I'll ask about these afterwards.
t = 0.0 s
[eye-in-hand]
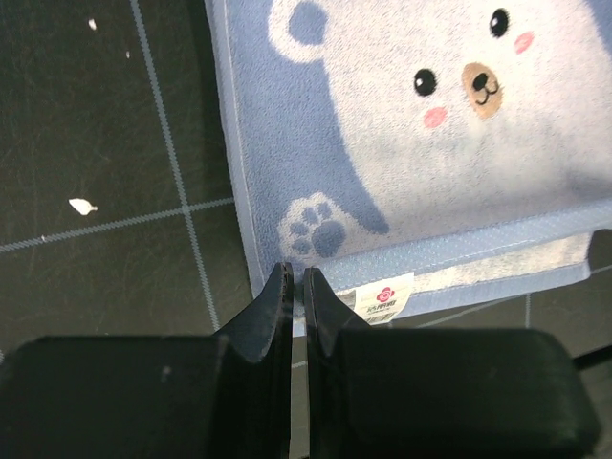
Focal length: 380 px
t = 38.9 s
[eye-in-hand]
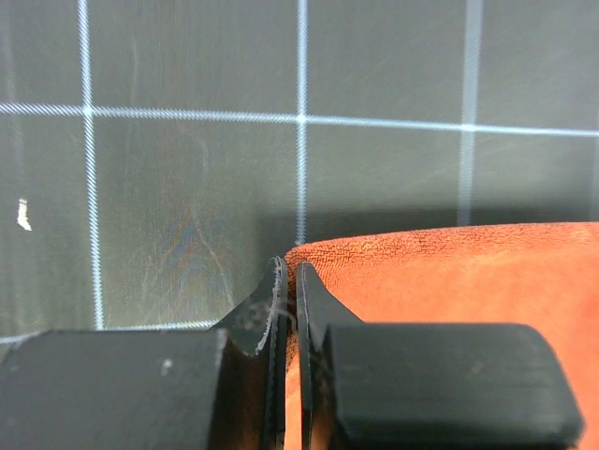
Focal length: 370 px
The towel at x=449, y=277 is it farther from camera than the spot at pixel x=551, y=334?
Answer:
No
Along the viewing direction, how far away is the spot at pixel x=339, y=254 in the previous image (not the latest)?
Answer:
20.2 cm
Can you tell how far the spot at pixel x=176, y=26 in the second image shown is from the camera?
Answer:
17.8 cm
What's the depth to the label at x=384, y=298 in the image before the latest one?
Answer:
17.0 cm
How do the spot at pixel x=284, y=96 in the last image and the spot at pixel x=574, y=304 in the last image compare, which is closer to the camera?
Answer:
The spot at pixel x=284, y=96 in the last image
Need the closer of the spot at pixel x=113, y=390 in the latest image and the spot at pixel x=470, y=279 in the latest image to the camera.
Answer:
The spot at pixel x=113, y=390 in the latest image
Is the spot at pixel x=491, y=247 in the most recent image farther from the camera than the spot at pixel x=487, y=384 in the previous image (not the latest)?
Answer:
Yes
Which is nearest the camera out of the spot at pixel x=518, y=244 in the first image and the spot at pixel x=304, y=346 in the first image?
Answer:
The spot at pixel x=518, y=244 in the first image
